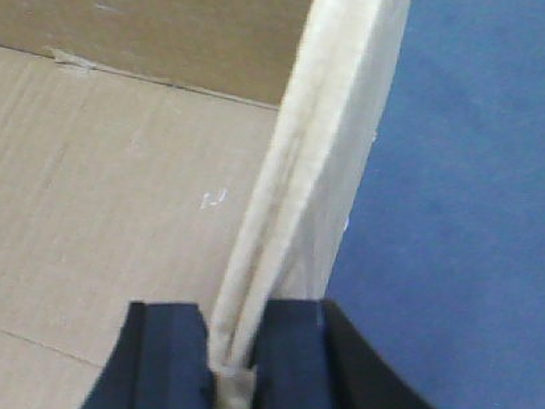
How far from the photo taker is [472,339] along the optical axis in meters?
0.501

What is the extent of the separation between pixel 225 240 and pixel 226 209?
0.015 metres

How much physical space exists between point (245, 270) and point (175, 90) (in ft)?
0.855

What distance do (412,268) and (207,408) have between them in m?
0.440

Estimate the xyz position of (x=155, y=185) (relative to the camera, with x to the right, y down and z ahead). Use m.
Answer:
(-0.057, -0.009, 0.314)

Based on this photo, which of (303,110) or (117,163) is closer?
(303,110)

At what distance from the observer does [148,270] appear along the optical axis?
298 millimetres

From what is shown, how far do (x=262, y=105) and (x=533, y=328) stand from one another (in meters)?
0.286

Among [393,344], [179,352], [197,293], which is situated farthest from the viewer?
[393,344]

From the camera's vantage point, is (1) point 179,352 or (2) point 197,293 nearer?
(1) point 179,352

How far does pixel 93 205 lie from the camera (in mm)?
310

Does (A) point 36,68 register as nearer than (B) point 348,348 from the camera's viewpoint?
No

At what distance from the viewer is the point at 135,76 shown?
353 mm

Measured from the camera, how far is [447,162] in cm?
55.8

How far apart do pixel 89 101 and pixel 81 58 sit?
0.095 ft

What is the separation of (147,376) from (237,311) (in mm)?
20

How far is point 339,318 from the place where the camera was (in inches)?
4.11

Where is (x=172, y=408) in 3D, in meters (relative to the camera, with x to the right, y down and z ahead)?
(-0.013, 0.025, 0.083)

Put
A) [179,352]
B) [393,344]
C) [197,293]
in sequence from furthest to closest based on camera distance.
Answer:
[393,344] → [197,293] → [179,352]

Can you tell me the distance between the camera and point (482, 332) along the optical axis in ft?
1.652

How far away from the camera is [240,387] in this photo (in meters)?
0.101

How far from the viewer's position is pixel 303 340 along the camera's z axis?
9.8 centimetres

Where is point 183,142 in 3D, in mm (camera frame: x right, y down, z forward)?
(-45, -32, 328)
